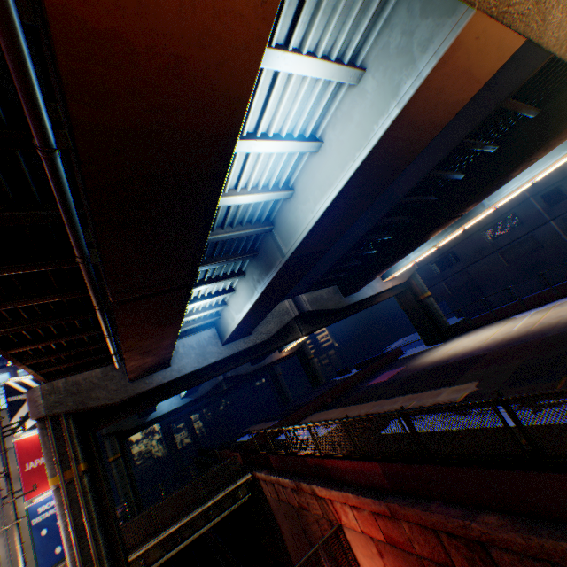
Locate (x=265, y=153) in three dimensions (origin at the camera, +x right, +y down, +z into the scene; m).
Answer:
(-0.46, -3.30, 7.21)

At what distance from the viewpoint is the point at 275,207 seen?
31.7 ft

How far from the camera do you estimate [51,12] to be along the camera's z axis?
2326mm

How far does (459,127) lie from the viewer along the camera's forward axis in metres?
11.4

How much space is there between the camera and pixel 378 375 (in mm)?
28031

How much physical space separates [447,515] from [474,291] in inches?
1604

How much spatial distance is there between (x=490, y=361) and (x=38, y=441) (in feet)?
107

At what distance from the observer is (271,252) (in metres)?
10.6

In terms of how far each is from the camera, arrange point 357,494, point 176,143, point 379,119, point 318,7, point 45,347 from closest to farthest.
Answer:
point 176,143, point 318,7, point 379,119, point 357,494, point 45,347

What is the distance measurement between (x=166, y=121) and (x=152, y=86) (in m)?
0.45

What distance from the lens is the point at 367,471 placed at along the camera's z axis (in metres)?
8.74

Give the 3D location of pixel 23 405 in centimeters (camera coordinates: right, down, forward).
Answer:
(-2108, 988, 2298)

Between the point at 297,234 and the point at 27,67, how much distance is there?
6.96 metres

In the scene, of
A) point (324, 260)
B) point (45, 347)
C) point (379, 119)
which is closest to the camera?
point (379, 119)

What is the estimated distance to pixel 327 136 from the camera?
7145 millimetres

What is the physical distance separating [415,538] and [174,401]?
123 ft

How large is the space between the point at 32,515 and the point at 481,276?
47.4 metres

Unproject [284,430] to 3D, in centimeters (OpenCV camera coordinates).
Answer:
(6, 677, 1309)

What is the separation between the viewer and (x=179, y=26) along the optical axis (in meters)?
2.79

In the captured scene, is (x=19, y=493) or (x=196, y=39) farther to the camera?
(x=19, y=493)

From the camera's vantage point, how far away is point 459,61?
507cm

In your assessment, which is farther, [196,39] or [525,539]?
[525,539]

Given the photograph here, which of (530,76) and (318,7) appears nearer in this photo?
(318,7)
